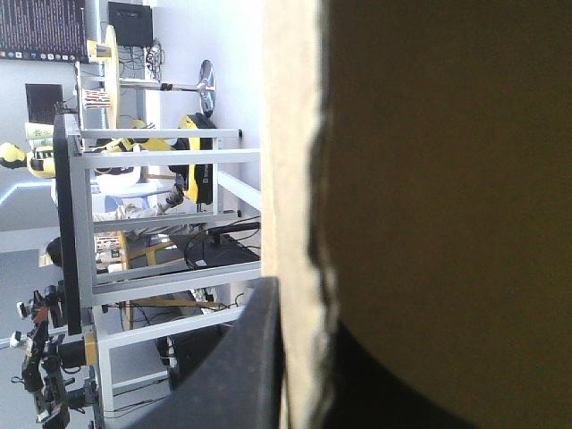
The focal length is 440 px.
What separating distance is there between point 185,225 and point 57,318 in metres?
1.402

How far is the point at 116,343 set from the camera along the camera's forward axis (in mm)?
1962

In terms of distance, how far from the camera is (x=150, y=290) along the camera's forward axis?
203.7cm

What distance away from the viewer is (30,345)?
188.2 cm

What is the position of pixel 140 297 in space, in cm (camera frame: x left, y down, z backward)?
(64.4, 47.7, -201.9)

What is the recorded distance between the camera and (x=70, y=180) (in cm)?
162.7

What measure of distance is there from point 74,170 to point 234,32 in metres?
1.825

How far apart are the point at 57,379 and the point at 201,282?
2.393 feet

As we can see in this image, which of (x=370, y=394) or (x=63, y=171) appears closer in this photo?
(x=370, y=394)

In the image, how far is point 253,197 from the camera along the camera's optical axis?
2.672 metres

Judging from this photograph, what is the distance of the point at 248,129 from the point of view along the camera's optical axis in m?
3.009

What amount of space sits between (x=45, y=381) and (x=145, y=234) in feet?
5.496

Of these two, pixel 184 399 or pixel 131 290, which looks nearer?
pixel 184 399

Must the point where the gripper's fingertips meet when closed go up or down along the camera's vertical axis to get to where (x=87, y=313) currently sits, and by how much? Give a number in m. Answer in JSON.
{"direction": "down", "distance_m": 0.518}

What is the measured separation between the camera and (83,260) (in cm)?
179.4

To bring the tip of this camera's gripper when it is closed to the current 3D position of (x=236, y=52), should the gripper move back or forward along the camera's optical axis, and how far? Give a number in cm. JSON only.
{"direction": "forward", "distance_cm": 295.7}

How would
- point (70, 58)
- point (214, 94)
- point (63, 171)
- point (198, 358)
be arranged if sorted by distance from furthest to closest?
point (70, 58) > point (214, 94) > point (198, 358) > point (63, 171)

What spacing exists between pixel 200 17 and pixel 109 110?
1.081 meters

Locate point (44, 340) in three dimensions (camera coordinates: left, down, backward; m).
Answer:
(1.027, 0.638, -1.928)

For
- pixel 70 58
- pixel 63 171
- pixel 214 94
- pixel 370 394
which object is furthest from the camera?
pixel 70 58

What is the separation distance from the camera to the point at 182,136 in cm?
332.5

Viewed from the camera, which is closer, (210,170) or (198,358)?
(198,358)

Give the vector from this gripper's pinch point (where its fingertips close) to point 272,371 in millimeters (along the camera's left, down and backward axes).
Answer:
(3, -1, 43)

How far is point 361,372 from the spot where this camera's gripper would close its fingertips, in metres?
0.049

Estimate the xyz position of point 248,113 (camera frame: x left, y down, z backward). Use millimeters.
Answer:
(226, -529, -2971)

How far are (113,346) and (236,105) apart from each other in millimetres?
1831

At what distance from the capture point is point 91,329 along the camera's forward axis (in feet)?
6.614
